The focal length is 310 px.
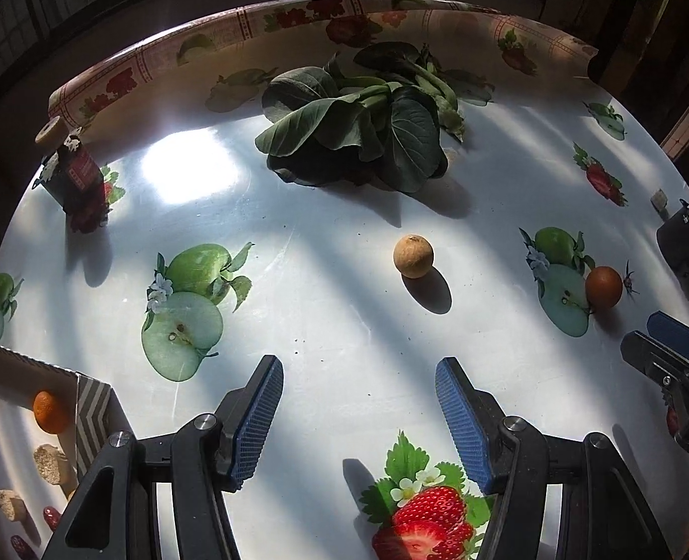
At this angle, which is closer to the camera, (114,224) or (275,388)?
(275,388)

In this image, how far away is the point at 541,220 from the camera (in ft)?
0.693

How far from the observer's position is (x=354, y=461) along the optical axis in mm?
141

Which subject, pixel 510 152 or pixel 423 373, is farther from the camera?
pixel 510 152

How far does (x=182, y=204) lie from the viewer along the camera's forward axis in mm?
213

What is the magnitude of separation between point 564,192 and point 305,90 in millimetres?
258

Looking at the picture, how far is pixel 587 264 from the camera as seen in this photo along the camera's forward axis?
19.5 centimetres

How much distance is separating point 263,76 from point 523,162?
0.977 ft

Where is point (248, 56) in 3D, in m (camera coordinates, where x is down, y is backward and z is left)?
(-0.278, -0.297, 0.122)

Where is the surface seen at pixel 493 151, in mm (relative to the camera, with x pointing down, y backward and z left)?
(-119, -243, -135)

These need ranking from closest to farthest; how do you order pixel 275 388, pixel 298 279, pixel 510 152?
1. pixel 275 388
2. pixel 298 279
3. pixel 510 152

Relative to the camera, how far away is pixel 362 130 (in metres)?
0.194

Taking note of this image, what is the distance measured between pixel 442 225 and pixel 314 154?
0.106 metres

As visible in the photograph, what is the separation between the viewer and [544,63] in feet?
1.130

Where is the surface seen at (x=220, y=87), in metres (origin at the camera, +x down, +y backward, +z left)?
(-0.224, -0.289, 0.146)

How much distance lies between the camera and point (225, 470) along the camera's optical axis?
0.206ft

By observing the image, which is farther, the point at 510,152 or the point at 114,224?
the point at 510,152

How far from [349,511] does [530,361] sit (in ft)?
0.457

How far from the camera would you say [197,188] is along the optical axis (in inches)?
8.60

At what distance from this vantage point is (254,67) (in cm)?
30.1

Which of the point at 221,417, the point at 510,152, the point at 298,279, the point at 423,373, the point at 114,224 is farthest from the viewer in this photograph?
the point at 510,152

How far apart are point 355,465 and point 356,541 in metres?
0.047

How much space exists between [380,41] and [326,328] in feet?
1.229
